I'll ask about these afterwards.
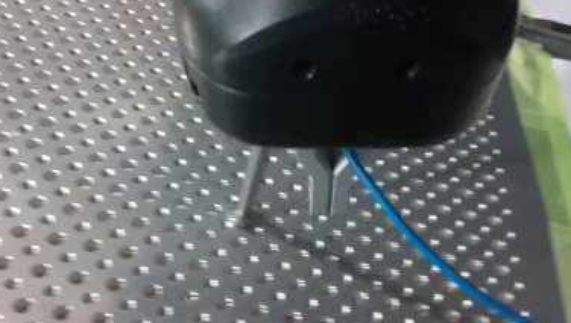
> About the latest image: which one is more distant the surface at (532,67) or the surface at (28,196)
That would be the surface at (532,67).
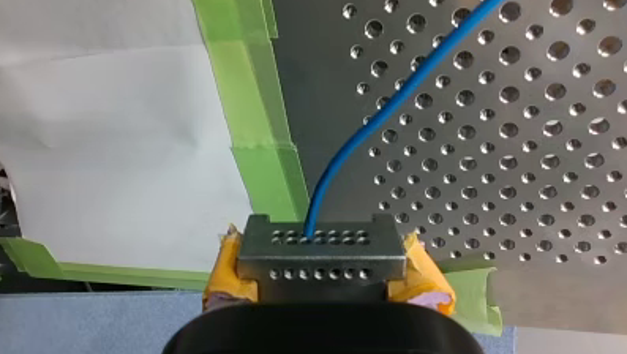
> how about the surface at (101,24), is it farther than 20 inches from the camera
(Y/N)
N
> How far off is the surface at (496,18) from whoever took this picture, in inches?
Roughly 8.5 inches.
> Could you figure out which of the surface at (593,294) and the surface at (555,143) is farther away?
Probably the surface at (593,294).
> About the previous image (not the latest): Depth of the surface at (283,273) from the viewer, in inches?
About 10.9 inches.
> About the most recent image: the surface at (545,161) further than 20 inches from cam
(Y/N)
N
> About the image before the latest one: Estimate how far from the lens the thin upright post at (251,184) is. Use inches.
It's about 10.6 inches away.
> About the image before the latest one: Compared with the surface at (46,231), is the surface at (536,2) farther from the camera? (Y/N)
Y
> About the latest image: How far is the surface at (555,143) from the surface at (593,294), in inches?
The distance is about 4.6 inches.
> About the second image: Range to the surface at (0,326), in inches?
The depth is 18.5 inches.
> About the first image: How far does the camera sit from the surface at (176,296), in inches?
It's 10.1 inches away.
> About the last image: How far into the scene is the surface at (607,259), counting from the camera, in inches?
Its depth is about 11.0 inches.
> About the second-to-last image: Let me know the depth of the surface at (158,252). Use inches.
It's 10.6 inches away.
